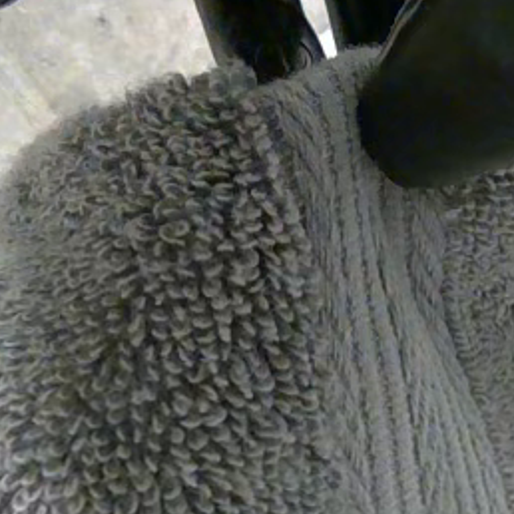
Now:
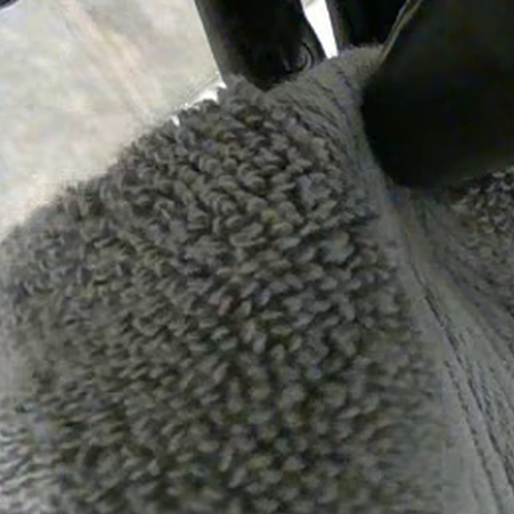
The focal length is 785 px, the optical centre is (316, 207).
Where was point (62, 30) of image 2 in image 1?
[23, 123]
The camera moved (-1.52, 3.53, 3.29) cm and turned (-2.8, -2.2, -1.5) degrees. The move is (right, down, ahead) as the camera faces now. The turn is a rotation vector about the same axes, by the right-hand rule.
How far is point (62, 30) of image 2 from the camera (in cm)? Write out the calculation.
In image 1: (23, 123)
Lens distortion: small
Without the rotation = (23, 123) rotated by (2.8, 2.2, 1.5) degrees = (58, 78)
Parallax in y = 78 - 30 = 48 px
Pixels from centre = 78 - 207 = -129 px
Depth = (focal length · move down - pixels from centre · move ahead) / parallax = (785 · 3.53 - (-129) · 3.29) / 48 = (2771.05 - (-424.41)) / 48 = 3195.46 / 48 = 66.6 cm
